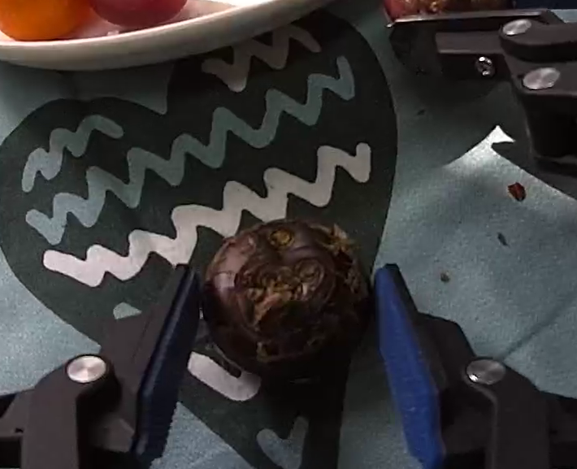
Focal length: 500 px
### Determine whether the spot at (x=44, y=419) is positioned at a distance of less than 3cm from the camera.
No.

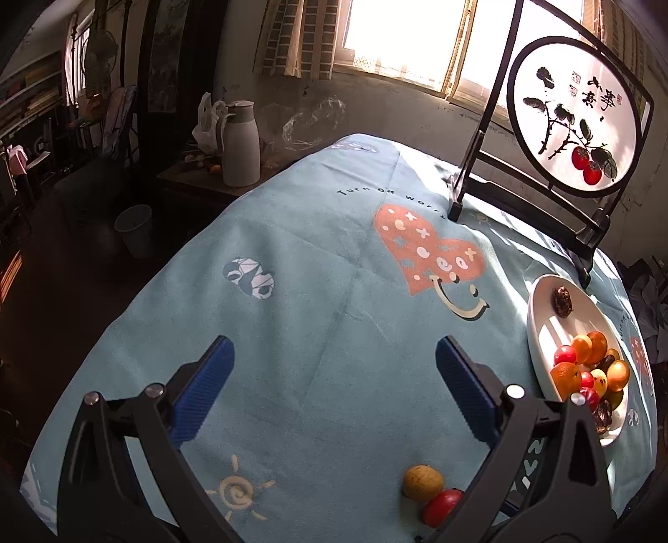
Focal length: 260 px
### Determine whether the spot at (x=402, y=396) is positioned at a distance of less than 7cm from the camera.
No.

